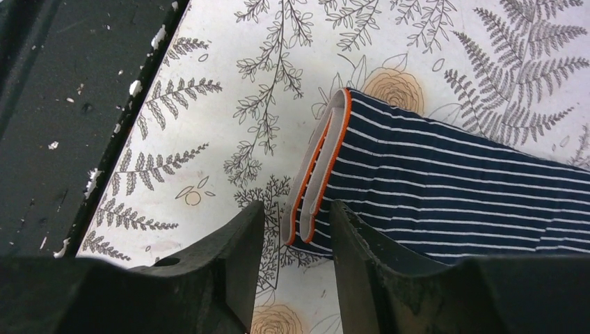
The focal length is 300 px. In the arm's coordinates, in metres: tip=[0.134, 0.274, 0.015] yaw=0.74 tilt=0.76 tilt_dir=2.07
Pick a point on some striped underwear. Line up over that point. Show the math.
Striped underwear: at (460, 196)
Spot straight below the gripper: (294, 205)
Error right in the image ≈ 0.099 m
Error up in the image ≈ -0.001 m
Image right, in the arm's axes = (cos(yaw), sin(yaw)) = (cos(0.74), sin(0.74)) = (0.738, 0.674)
Image up, in the arm's axes = (-sin(yaw), cos(yaw)) = (-0.674, 0.738)
Move = error right × image right + error up × image up = 0.099 × (0.738, 0.674) + (-0.001) × (-0.674, 0.738) = (0.074, 0.066) m
Goal = tip + move = (0.134, 0.274) + (0.074, 0.066) = (0.208, 0.340) m
Length of the move = √(0.074² + 0.066²) = 0.099 m
Lined up to begin with (within 0.02 m)? 0.099 ≥ 0.02, so no
